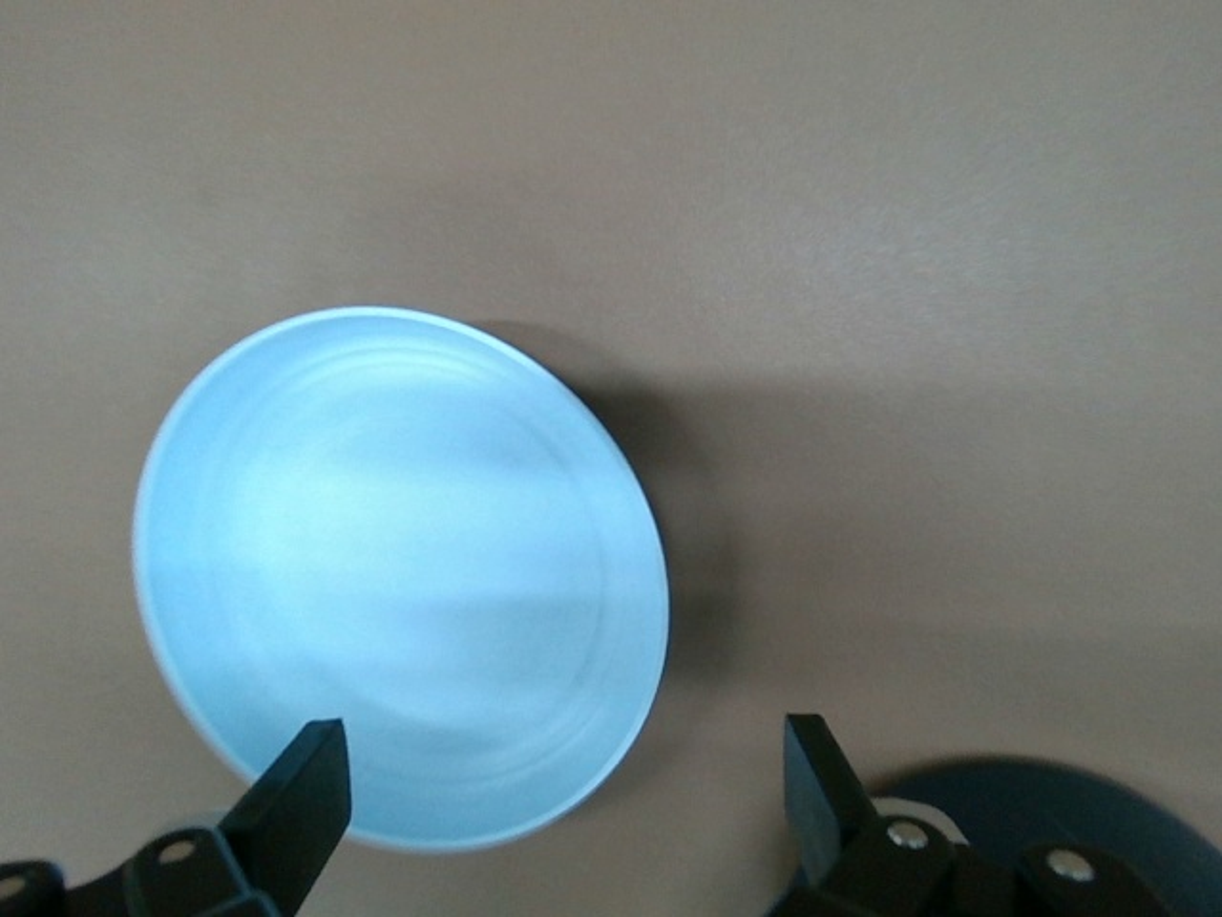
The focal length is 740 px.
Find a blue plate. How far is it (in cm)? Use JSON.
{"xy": [400, 572], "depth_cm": 28.0}
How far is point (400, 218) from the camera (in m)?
0.264
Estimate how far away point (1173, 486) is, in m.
0.224
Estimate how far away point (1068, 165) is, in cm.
21.7
